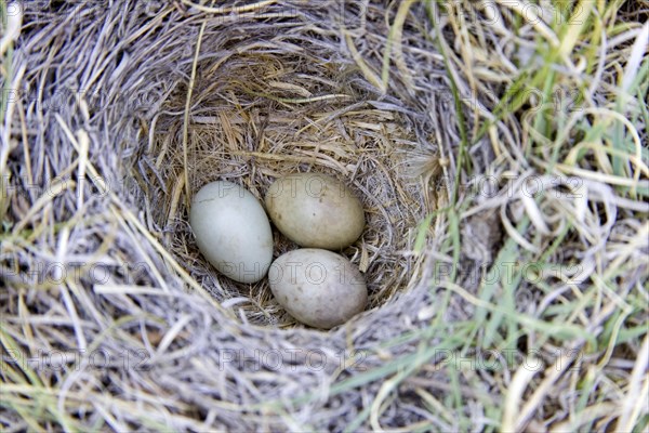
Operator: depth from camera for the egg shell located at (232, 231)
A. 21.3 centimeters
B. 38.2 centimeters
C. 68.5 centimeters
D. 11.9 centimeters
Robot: A
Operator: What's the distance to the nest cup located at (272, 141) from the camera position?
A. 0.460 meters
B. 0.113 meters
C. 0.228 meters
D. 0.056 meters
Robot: C
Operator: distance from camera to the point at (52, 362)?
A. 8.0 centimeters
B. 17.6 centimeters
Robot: B
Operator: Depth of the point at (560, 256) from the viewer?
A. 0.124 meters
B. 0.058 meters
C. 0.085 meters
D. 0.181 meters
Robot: D
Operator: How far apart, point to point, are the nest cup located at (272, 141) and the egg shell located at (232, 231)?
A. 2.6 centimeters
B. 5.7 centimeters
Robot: A
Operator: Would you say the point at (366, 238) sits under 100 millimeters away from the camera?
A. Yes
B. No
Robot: B
